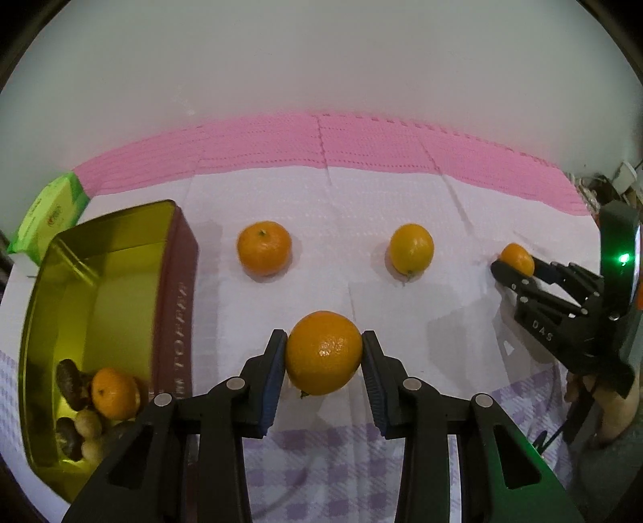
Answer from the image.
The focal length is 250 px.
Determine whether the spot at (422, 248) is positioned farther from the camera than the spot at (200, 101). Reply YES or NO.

NO

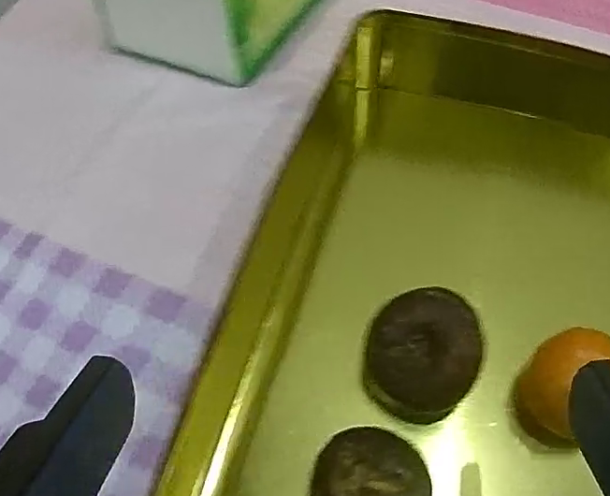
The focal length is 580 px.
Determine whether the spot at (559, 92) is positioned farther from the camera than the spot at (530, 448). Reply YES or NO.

YES

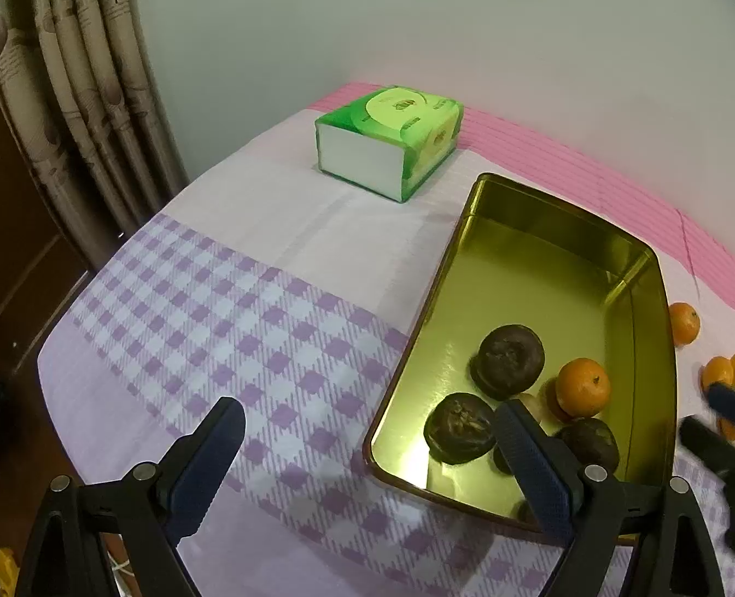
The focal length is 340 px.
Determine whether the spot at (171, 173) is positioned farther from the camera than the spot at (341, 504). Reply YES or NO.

YES

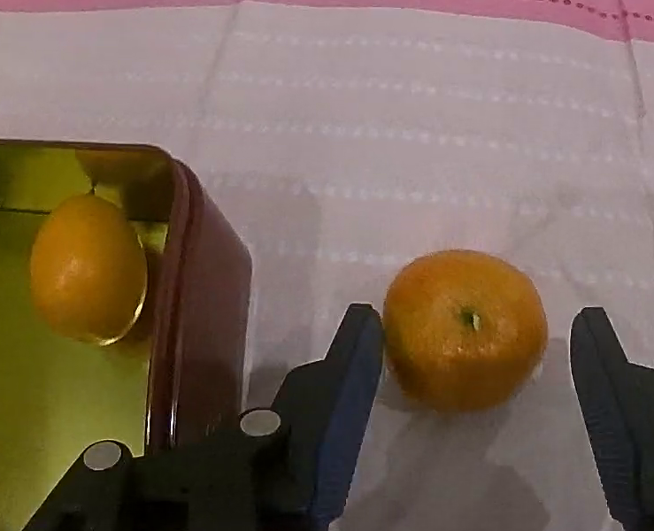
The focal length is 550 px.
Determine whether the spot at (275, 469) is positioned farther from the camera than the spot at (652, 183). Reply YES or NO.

NO

